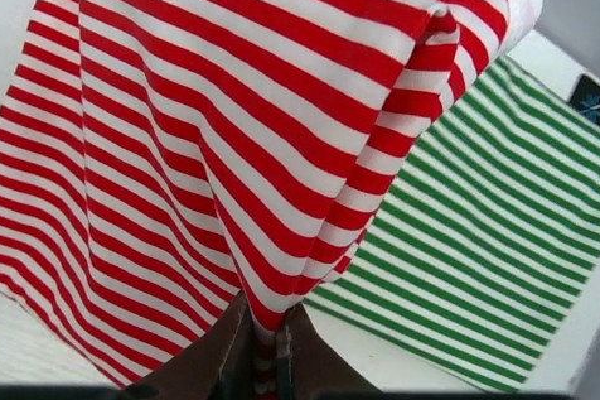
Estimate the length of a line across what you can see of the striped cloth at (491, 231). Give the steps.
True span ≈ 19.3 cm
Edge pixels: (409, 350), (575, 112)
Span in pixels = √((575 - 409)² + (350 - 112)²) = 290 px
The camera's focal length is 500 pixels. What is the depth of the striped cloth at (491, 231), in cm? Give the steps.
Distance = focal length · true span / span in pixels = 500 · 19.3 / 290 = 33.3 cm
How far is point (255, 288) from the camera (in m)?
0.127
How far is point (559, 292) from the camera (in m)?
0.347
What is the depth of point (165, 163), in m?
0.164
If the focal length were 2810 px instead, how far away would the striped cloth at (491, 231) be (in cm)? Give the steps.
Distance = focal length · true span / span in pixels = 2810 · 19.3 / 290 = 187.0 cm
